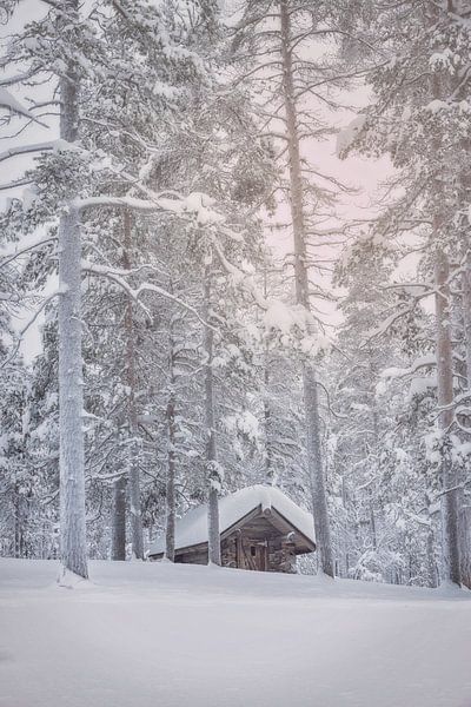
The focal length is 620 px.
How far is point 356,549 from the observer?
128 ft

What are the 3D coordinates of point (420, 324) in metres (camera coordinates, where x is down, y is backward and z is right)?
(-0.71, -15.13, 4.53)

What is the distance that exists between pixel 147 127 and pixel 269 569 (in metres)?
18.9

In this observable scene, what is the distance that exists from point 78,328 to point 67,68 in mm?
4299

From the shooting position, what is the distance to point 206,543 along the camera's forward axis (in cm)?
2244

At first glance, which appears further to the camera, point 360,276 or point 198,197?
point 360,276

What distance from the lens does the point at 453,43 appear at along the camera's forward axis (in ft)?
41.2

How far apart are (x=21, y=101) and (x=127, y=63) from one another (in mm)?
2106

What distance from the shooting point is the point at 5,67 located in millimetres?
10734

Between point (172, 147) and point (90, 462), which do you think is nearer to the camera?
point (172, 147)

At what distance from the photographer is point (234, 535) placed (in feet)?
80.0

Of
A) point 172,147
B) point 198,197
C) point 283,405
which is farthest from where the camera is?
point 283,405

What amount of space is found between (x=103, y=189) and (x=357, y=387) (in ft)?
60.3

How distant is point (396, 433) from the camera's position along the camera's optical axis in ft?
54.1

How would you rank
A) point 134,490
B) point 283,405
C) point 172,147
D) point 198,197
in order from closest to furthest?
point 198,197, point 172,147, point 134,490, point 283,405

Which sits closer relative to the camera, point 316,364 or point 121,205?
point 121,205

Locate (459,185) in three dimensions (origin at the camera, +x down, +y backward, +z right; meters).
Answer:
(-3.53, -13.03, 4.72)

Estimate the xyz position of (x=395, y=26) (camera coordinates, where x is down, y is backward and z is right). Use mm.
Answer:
(-7957, -15078, 3886)

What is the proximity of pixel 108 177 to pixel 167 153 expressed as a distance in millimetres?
1949

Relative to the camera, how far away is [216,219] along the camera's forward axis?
1091 cm

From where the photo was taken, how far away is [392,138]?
1411 centimetres

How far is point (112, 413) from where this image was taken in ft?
66.5

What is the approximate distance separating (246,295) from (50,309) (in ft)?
26.3
